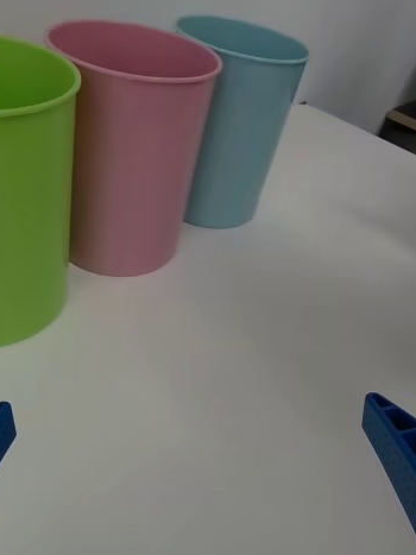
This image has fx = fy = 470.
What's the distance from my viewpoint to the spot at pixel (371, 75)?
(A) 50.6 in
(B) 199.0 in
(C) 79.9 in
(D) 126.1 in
(A)
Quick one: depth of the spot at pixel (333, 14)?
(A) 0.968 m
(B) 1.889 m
(A)
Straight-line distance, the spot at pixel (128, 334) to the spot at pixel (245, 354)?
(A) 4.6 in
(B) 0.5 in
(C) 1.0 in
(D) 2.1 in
(A)
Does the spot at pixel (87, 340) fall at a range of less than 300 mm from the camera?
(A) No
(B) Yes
(A)
